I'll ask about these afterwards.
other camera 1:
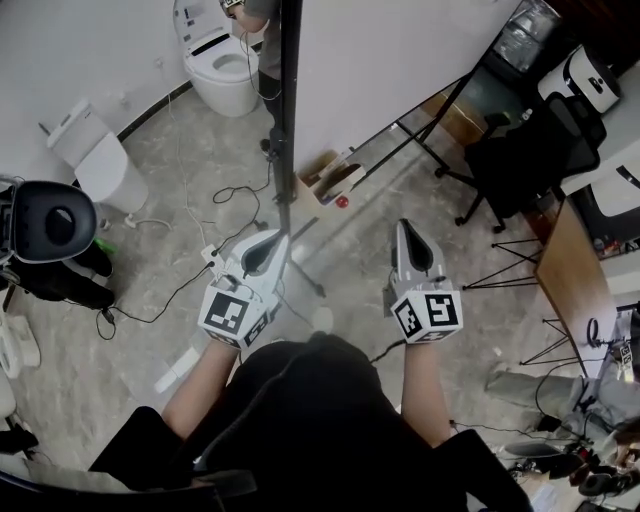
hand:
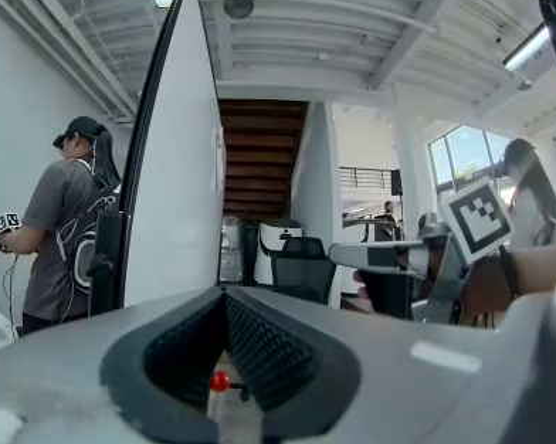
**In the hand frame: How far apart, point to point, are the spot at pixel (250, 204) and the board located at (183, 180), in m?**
approx. 3.25 metres

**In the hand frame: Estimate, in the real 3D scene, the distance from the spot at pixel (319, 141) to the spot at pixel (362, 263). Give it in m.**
approx. 2.52 metres

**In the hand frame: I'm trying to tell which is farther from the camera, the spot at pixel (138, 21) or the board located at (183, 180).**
the spot at pixel (138, 21)

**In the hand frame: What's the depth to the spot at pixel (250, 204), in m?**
approx. 3.66 metres

